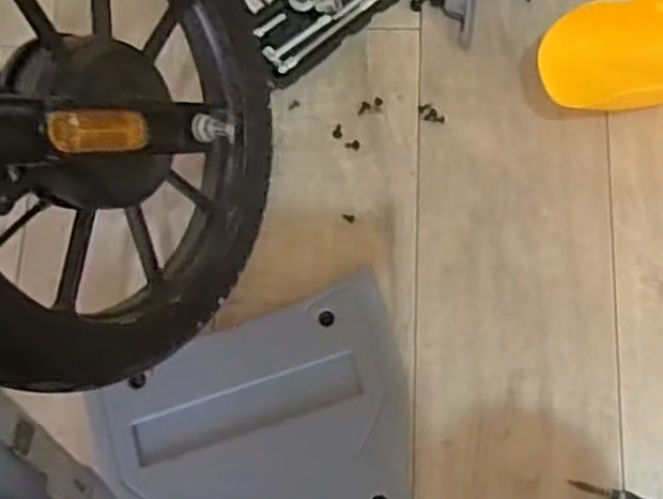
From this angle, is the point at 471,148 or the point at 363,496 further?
the point at 471,148

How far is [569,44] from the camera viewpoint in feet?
2.154

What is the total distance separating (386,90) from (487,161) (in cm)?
13.2

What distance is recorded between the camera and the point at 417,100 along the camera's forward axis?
0.750 meters

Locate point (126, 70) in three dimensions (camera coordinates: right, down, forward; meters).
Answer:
(-0.145, -0.134, 0.584)

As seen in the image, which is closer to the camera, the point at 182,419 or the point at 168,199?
the point at 182,419

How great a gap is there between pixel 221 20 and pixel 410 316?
32.0 cm

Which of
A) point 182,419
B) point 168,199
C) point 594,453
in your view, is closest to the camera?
point 594,453

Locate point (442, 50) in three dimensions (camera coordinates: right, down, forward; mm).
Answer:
(122, -213, 755)

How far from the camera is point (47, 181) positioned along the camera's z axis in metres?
0.556

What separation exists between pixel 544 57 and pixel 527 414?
1.139 ft

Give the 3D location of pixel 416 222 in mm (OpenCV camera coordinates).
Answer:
(90, -28, 722)

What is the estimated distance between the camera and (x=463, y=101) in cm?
74.0

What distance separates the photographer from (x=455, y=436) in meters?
0.657

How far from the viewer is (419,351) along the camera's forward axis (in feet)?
2.261

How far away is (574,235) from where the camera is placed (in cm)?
68.2

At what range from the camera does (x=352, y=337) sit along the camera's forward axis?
0.687 meters

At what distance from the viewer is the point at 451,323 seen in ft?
2.274

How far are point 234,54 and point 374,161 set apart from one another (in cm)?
16.6

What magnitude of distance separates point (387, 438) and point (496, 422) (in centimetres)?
10.5

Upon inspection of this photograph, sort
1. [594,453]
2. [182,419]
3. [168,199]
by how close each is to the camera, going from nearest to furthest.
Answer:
[594,453], [182,419], [168,199]

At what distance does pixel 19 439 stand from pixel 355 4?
56.0 cm
